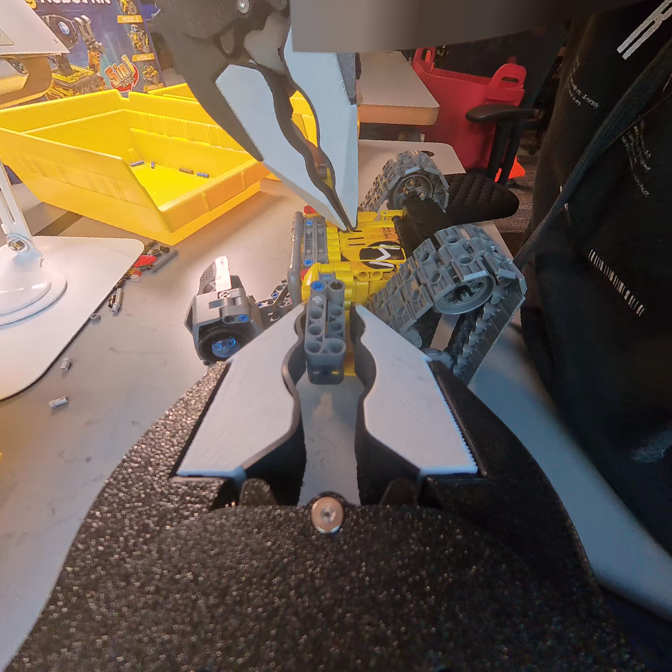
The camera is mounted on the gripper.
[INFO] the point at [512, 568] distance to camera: 4.6 cm
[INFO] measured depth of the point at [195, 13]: 13.0 cm
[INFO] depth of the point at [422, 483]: 6.3 cm
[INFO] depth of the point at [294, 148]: 16.0 cm
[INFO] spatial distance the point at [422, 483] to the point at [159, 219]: 36.6 cm
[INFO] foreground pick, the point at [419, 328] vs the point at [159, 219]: the point at [419, 328]
